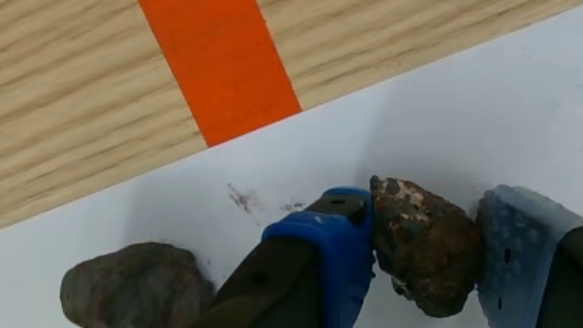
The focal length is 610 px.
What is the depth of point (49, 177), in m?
0.122
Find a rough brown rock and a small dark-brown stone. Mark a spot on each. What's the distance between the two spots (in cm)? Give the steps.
Rough brown rock: pixel (425, 238), depth ~ 12.3 cm
Small dark-brown stone: pixel (143, 291), depth ~ 11.1 cm
Offset across the image ~ 5.4 cm
Depth offset = 12.3 - 11.1 = 1.2 cm
Total distance = sqrt(offset across the image**2 + depth offset**2) = sqrt(5.4**2 + 1.2**2) = 5.5 cm
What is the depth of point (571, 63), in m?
0.109
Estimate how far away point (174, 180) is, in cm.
12.0
